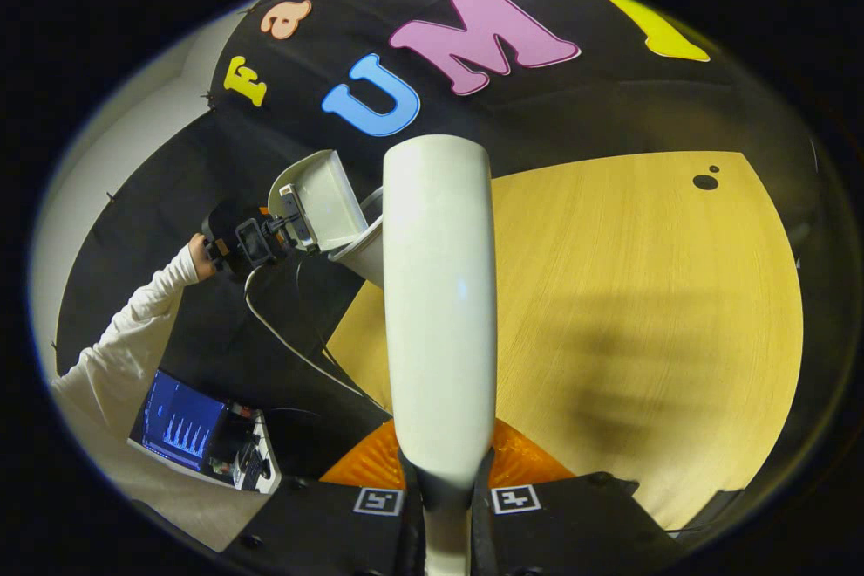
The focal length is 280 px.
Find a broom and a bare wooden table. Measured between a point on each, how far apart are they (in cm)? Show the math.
Broom: at (438, 302), depth ~ 8.5 cm
Bare wooden table: at (648, 328), depth ~ 30.1 cm
Offset across the image ~ 28.3 cm
Depth offset = 30.1 - 8.5 = 21.6 cm
Distance = sqrt(offset across the image**2 + depth offset**2) = sqrt(28.3**2 + 21.6**2) = 35.6 cm
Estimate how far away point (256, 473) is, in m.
0.794
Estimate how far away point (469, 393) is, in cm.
8.7
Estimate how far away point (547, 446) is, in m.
0.303
